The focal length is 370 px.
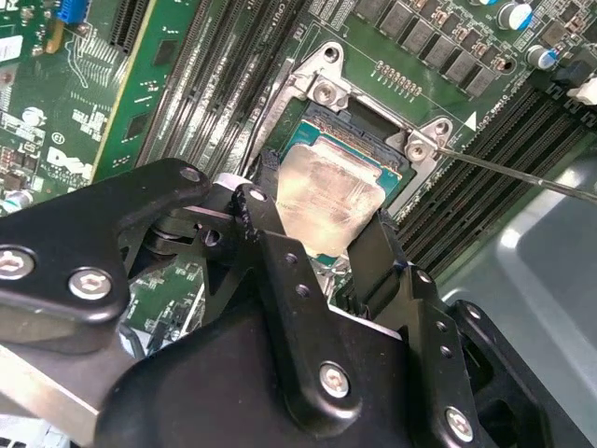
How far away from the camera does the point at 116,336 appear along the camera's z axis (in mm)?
64

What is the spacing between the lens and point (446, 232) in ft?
0.599

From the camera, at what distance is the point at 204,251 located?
0.348 feet

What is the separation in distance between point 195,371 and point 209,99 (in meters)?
0.116

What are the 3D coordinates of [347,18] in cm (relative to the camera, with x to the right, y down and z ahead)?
(1.8, -7.4, 13.3)

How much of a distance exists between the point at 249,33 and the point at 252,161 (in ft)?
0.165

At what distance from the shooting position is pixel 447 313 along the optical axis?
0.112 metres

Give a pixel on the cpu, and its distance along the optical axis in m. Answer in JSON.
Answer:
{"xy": [326, 191], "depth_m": 0.142}

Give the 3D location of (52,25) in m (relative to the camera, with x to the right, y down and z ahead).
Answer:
(-0.082, -0.066, 0.122)

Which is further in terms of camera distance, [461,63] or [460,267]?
[460,267]

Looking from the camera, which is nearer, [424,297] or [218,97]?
[424,297]

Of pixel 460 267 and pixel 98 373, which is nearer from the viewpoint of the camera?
pixel 98 373

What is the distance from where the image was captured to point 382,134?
0.156 metres

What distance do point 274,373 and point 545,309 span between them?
13.7cm

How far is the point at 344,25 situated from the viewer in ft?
0.439

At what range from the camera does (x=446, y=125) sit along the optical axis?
155 mm

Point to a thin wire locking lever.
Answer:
[522,175]

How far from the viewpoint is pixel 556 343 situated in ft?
0.463

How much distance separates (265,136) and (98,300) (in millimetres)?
111
